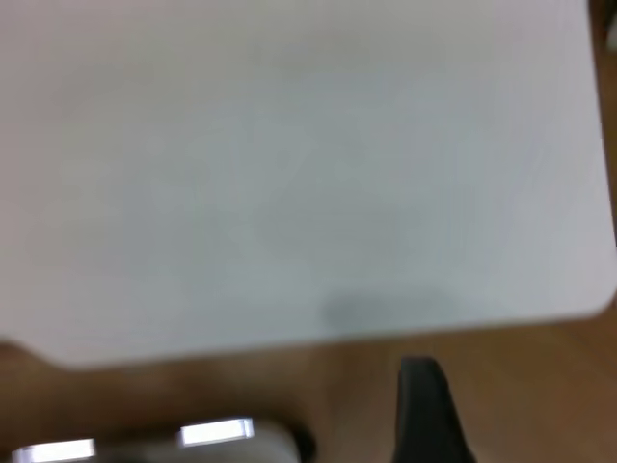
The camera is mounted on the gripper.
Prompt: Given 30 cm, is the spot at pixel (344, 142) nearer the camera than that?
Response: nope

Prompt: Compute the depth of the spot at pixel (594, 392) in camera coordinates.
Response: About 40.8 cm from the camera.

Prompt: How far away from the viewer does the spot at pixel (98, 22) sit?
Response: Approximately 42.8 cm.

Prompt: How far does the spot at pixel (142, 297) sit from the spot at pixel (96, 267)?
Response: About 3.9 cm.

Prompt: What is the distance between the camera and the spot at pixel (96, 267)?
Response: 41.5 cm from the camera.

